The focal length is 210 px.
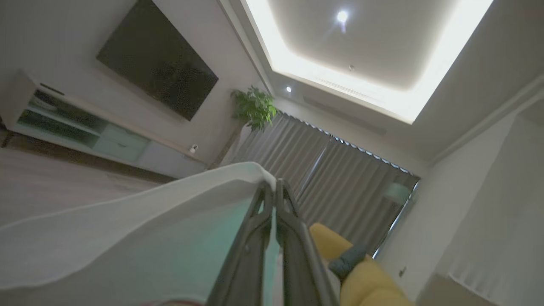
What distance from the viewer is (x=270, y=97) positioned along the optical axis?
139.81 inches

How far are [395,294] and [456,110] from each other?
198.6 centimetres

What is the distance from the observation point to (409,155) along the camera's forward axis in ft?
10.675

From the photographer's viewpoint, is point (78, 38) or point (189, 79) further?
point (189, 79)

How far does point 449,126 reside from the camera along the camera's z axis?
2.286 metres

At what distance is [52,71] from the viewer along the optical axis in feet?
5.086

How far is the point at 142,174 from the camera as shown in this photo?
2560 millimetres

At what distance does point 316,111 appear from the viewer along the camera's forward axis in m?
3.897

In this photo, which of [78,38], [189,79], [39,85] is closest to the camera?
[39,85]

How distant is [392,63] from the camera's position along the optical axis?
6.859ft

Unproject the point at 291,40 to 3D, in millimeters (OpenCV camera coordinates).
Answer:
(248, -1700, 2726)

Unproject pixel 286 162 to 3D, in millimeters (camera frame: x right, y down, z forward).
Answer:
(254, -131, 3854)

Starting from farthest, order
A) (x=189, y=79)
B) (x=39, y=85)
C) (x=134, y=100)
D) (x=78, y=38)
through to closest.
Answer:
(x=189, y=79), (x=134, y=100), (x=78, y=38), (x=39, y=85)

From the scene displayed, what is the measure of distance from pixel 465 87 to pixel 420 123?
0.788 meters

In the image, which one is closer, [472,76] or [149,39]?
[472,76]

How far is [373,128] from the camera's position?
3311mm

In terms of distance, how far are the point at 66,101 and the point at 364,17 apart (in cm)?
257.4

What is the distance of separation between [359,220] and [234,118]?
2.639 m

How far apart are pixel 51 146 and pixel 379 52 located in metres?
3.188

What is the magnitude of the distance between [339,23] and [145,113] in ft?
7.458

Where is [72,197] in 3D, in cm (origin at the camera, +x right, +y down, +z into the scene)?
(-132.1, 18.3, 134.0)

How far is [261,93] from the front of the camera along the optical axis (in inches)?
134.82

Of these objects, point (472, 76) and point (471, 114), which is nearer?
point (472, 76)
